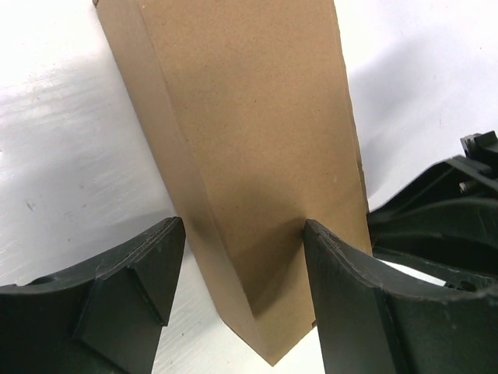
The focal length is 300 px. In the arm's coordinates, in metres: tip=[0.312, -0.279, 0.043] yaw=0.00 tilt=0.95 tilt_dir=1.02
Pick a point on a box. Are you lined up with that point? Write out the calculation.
Box: at (249, 118)
Spot straight below the gripper: (240, 219)
Error right in the picture ≈ -0.005 m (as if seen from straight overhead; perspective puts the point's pixel right of the landing spot)
Error up in the picture ≈ 0.048 m
Picture right, in the arm's axes = (cos(yaw), sin(yaw)) = (cos(0.00), sin(0.00)) = (1.000, 0.000)
Picture up, in the arm's axes = (-sin(yaw), cos(yaw)) = (0.000, 1.000)
Move = error right × picture right + error up × picture up = -0.005 × (1.000, 0.000) + 0.048 × (0.000, 1.000) = (-0.005, 0.048) m
Target = tip + move = (0.312, -0.279) + (-0.005, 0.048) = (0.307, -0.231) m
Distance to move = √((-0.005)² + 0.048²) = 0.048 m
Lined up (within 0.02 m)? 0.048 ≥ 0.02, so no
